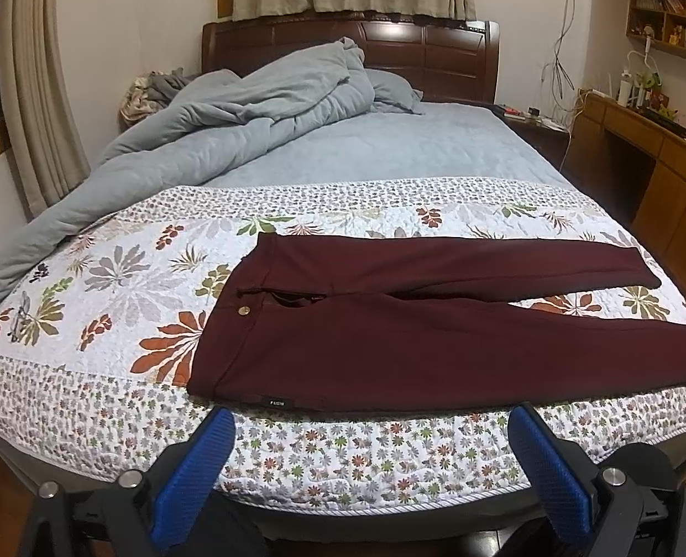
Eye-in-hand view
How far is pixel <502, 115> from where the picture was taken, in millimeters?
1662

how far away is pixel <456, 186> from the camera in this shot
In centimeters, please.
82.7

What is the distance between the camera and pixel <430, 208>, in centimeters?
74.4

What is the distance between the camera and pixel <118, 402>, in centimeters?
36.7

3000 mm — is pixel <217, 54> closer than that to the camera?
Yes

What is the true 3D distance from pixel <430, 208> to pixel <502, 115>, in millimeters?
1417

